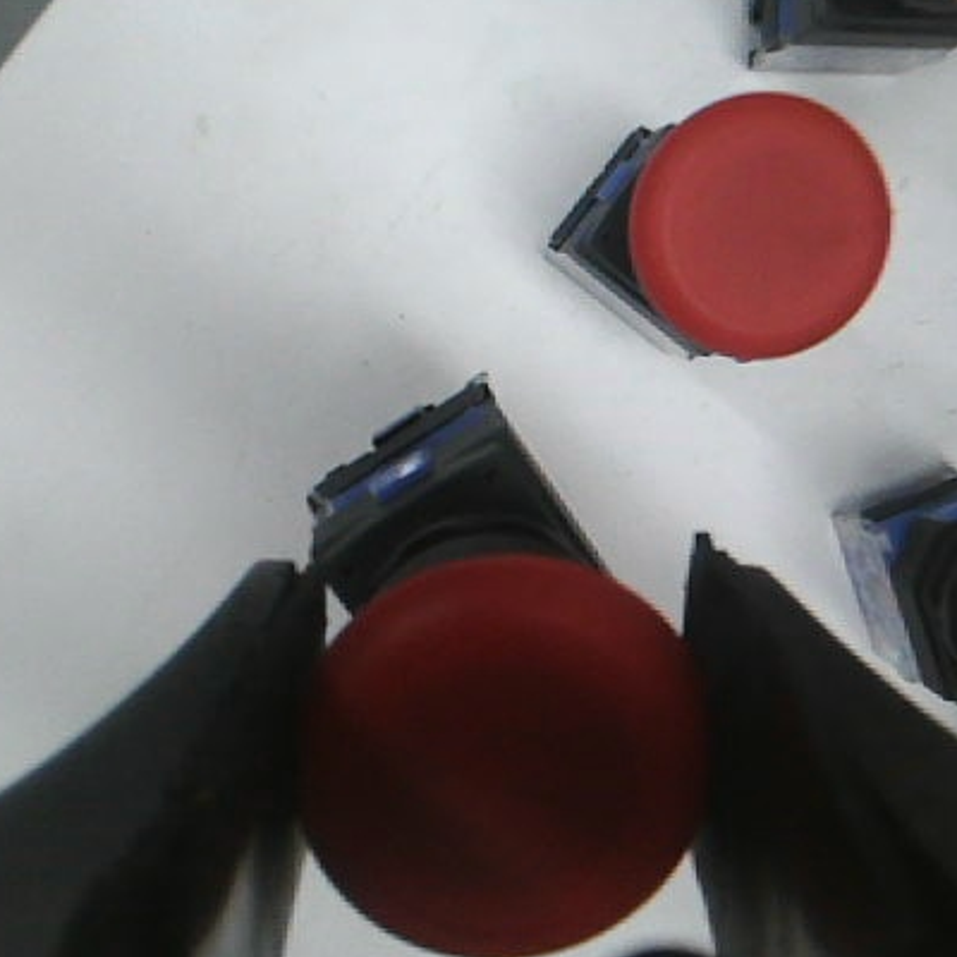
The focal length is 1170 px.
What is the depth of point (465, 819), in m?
0.104
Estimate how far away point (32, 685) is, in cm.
23.5
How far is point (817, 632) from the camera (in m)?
0.106
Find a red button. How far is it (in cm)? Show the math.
Position in the image: (759, 209)
Endpoints: (668, 318), (854, 132)
Apparent size = √((854 − 668)² + (318 − 132)²) = 263 px
Actual size ≈ 3.8 cm
Distance = focal length × actual size ÷ apparent size = 1170 × 3.8 ÷ 263 = 16.9 cm
